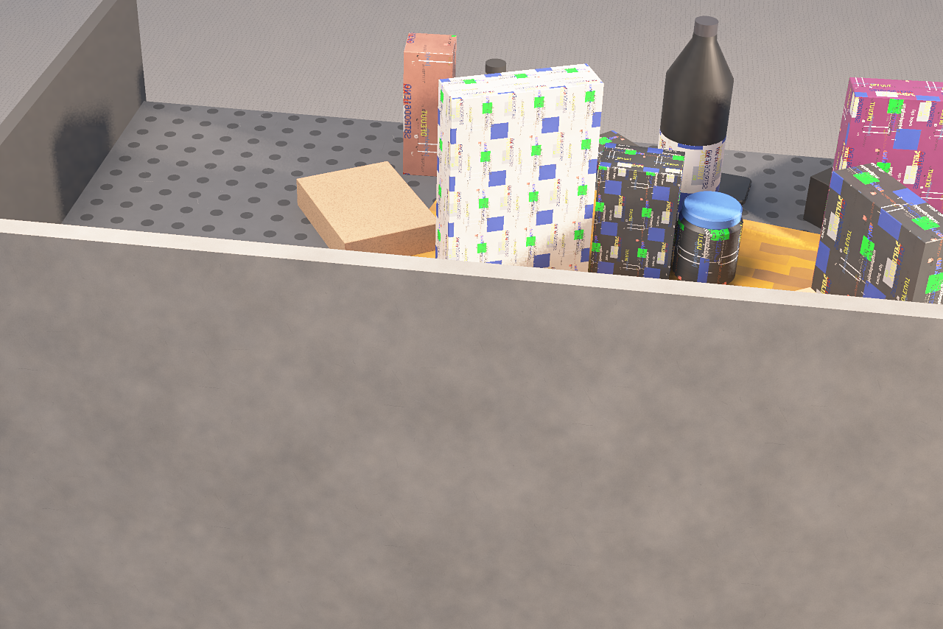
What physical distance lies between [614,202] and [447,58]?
0.345 metres

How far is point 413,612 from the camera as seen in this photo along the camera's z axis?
1.399 m

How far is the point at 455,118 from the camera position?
1.830m

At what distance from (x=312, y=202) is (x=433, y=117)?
0.744ft

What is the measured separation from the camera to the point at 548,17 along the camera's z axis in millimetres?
4287

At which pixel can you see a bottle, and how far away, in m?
(698, 109), 1.977 m

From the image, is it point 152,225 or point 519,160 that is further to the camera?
point 152,225

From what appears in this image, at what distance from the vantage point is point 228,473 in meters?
1.333

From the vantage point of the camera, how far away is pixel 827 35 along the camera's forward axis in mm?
4238

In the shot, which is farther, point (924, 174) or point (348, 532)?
point (924, 174)

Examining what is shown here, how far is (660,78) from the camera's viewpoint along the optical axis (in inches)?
156.81

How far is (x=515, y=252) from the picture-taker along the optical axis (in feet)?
6.447

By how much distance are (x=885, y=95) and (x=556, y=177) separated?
1.333 ft

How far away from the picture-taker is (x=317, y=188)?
2111 mm

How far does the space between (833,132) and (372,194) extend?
6.448 ft

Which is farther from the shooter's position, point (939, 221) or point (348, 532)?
point (939, 221)

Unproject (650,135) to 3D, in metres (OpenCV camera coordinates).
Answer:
(0.431, -0.433, 3.720)

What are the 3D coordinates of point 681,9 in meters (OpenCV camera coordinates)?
(0.595, -0.861, 4.357)
